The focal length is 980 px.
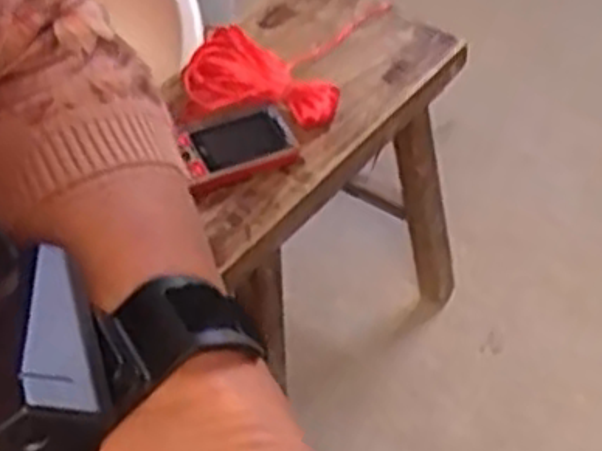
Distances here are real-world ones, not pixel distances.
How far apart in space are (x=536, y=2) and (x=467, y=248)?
38.97 inches

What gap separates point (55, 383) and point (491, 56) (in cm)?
163.7

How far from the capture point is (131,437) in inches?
12.04

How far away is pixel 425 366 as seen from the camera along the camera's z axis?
1.075 m

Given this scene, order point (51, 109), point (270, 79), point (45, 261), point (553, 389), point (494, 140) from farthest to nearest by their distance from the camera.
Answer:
point (494, 140) > point (553, 389) > point (270, 79) > point (51, 109) > point (45, 261)

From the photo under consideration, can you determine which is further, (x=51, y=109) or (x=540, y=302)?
(x=540, y=302)

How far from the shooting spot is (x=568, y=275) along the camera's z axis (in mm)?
1163

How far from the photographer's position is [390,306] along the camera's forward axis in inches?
44.20

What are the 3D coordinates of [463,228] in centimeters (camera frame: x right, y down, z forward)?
(20.1, 0.5, 121.9)

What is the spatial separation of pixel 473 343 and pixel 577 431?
5.68 inches

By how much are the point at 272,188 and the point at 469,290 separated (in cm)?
42.8

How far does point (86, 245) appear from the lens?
0.332 metres

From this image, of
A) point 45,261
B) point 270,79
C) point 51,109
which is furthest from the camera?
point 270,79

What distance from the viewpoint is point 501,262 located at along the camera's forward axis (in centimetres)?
117.6

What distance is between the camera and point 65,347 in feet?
0.932

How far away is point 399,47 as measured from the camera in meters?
0.910

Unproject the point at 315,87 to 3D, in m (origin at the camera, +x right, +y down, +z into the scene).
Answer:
(0.012, -0.112, 0.807)

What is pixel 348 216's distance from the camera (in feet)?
3.602

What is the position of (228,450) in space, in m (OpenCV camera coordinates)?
(-0.022, 0.068, 0.291)

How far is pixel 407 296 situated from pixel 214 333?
813 mm

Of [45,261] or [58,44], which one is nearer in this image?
[45,261]

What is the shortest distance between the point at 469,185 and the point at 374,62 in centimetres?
45.0
